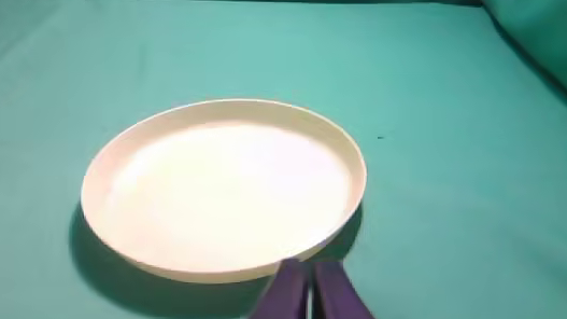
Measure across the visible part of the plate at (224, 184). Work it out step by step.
True size ≈ 17.9 cm
Opposite edges: (81, 191), (364, 191)
Size in the image = 364 − 81 = 283 px
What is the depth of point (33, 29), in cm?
61.4
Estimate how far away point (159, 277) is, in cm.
30.7
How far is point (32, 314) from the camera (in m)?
0.286
